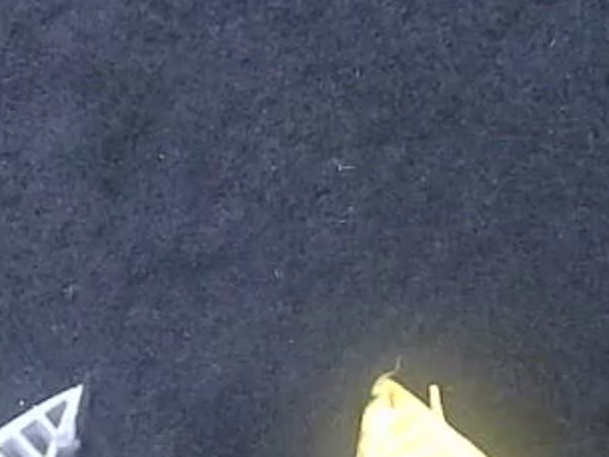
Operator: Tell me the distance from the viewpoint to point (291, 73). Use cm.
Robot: 19.5 centimeters
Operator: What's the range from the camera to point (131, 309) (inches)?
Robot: 6.8 inches
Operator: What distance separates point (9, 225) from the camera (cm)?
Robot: 17.1 centimeters
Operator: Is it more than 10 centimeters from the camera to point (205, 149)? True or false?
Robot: true
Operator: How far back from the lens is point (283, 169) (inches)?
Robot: 7.4 inches
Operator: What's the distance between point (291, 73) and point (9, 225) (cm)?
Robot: 6.7 centimeters
